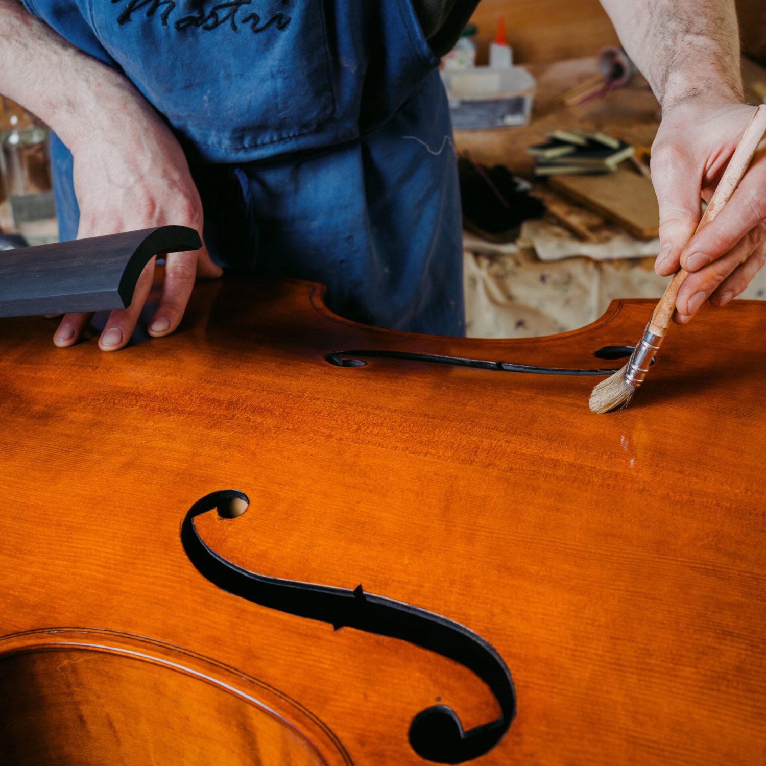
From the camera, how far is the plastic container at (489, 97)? Looks like 62.5 inches.
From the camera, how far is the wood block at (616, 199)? Looks like 53.5 inches.
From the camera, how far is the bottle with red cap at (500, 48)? Looks like 69.0 inches.
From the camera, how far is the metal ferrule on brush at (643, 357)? Looks like 27.6 inches.
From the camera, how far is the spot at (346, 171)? Looks like 35.1 inches.
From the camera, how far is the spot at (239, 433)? Looks like 28.2 inches.
